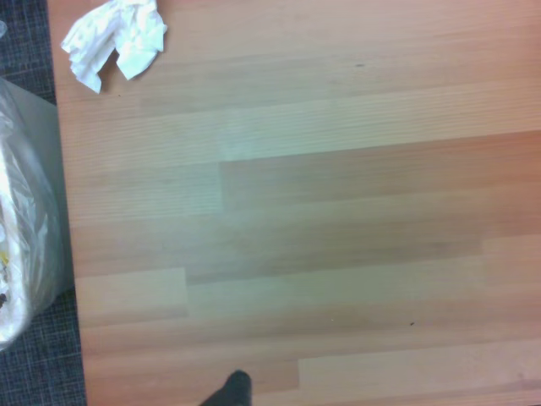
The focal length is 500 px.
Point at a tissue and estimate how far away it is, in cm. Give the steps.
Position in the image: (128, 25)
Edges: (70, 61), (162, 21)
Apparent span = sqrt((162 - 70)^2 + (61 - 21)^2) = 100 px
Actual span ≈ 9.0 cm
Distance from the camera = focal length * actual span / apparent span = 500 * 9.0 / 100 = 45.0 cm
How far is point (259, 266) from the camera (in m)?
0.474
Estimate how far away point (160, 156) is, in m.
0.472
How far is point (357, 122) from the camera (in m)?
0.471
